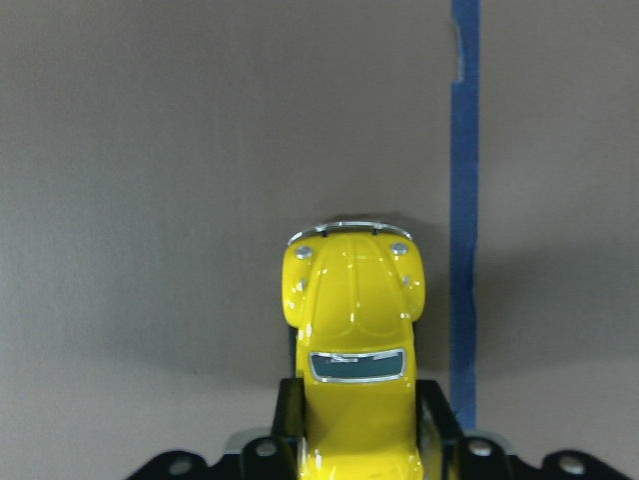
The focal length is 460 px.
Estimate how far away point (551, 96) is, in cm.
16.3
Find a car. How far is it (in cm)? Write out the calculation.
Pixel: (355, 300)
Opposite edges: (296, 350), (414, 350)
Size in the image = 414 - 296 = 118 px
True size: about 3.7 cm
Depth = focal length * true size / size in the image = 460 * 3.7 / 118 = 14.4 cm
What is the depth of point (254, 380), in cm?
17.7
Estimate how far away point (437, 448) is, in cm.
12.5
